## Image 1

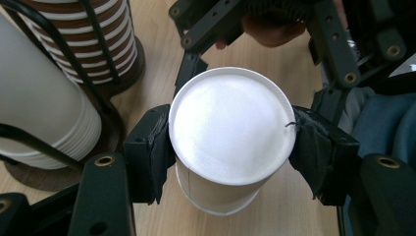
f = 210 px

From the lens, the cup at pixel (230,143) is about 82 mm away.
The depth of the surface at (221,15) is 129 mm.
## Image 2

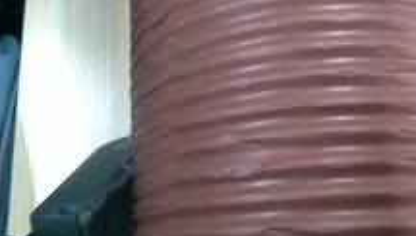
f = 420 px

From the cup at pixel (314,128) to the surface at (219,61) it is 17 mm.
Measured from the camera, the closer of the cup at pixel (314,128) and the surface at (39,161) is the cup at pixel (314,128).
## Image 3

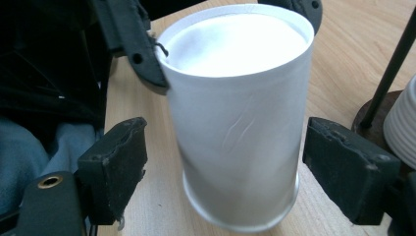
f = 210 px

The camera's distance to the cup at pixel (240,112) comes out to 70 mm.
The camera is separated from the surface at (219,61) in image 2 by 63 mm.
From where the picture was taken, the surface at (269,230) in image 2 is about 55 mm away.
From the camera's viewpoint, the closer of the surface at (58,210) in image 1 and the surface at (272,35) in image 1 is the surface at (58,210) in image 1.
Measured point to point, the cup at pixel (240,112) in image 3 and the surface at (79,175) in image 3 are 55 mm apart.
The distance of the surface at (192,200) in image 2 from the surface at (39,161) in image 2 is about 181 mm.
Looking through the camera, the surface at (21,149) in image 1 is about 149 mm away.
